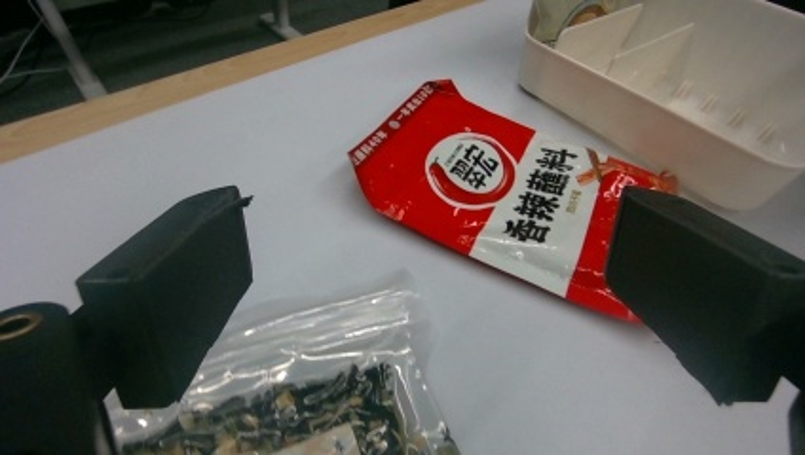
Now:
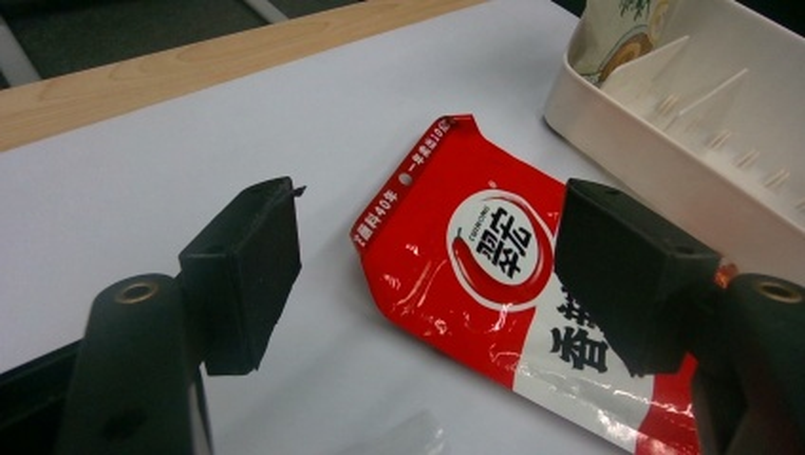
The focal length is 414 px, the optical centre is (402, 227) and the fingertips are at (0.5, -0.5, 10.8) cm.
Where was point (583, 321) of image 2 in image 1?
[533, 215]
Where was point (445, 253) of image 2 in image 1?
[423, 172]
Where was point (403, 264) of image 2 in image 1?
[389, 178]
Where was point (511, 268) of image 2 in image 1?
[478, 183]
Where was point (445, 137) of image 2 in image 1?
[429, 97]
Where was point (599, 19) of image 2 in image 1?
out of view
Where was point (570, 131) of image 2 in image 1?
[539, 90]
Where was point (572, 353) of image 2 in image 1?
[520, 233]
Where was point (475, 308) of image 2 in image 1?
[445, 206]
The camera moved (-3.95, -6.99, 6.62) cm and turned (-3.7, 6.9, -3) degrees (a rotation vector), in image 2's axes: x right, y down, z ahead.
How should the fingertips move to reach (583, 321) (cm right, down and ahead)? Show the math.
Same point in image 1: (533, 215)
Lens distortion: small
Without the rotation = (533, 215) rotated by (3.7, -6.9, 3) degrees = (481, 194)
Parallax in y = 194 − 321 = -127 px
Pixels from centre = 194 − 227 = -33 px
Depth = (focal length × move down − pixels from centre × move ahead) ÷ parallax = (414 × (-6.99) − (-33) × 6.62) ÷ (-127) = (-2893.86 − (-218.46)) ÷ (-127) = -2675.4 ÷ (-127) = 21.1 cm
Right of the camera = (x − centre x) × depth ÷ focal length = (583 − 402) × 21.1 ÷ 414 = 9.2 cm
Down from the camera = (y − centre y) × depth ÷ focal length = (321 − 227) × 21.1 ÷ 414 = 4.8 cm
Offset = (right, down, depth) − fingertips = (9.2, 4.8, 21.1) − (0.5, -0.5, 10.8) = (8.7, 5.3, 10.3) cm
Between the fingers? no
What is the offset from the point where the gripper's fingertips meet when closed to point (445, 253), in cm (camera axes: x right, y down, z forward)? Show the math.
Same point in image 1: (423, 172)
Lens distortion: small
Without the rotation = (423, 172) rotated by (3.7, -6.9, 3) degrees = (377, 144)
Parallax in y = 144 − 253 = -109 px
Pixels from centre = 144 − 227 = -83 px
Depth = (focal length × move down − pixels from centre × move ahead) ÷ parallax = (414 × (-6.99) − (-83) × 6.62) ÷ (-109) = (-2893.86 − (-549.46)) ÷ (-109) = -2344.4 ÷ (-109) = 21.5 cm
Right of the camera = (x − centre x) × depth ÷ focal length = (445 − 402) × 21.5 ÷ 414 = 2.2 cm
Down from the camera = (y − centre y) × depth ÷ focal length = (253 − 227) × 21.5 ÷ 414 = 1.4 cm
Offset = (right, down, depth) − fingertips = (2.2, 1.4, 21.5) − (0.5, -0.5, 10.8) = (1.7, 1.9, 10.7) cm
Between the fingers? no
